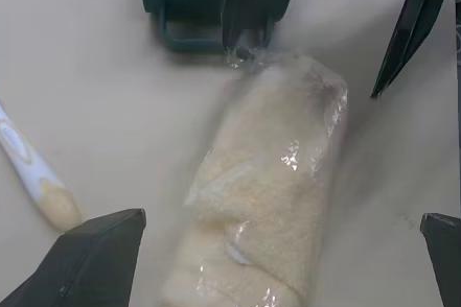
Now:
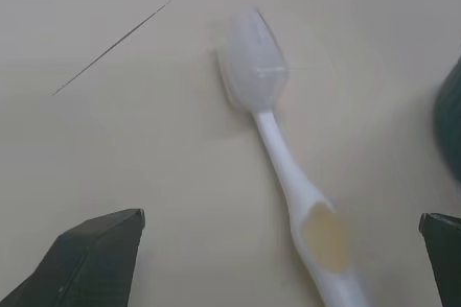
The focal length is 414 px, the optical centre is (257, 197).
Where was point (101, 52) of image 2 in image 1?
out of view
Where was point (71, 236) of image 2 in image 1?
on the gripper
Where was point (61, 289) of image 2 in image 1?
on the gripper
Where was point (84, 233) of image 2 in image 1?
on the gripper
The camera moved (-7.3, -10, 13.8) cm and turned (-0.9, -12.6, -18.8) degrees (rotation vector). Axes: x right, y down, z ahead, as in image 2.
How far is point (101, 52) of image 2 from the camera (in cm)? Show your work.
Same point in image 1: out of view, so can't triangulate
Depth ≈ 15.4 cm
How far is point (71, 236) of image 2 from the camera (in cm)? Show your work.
Same point in image 1: it moves with the camera, so can't triangulate
Depth ≈ 7.3 cm
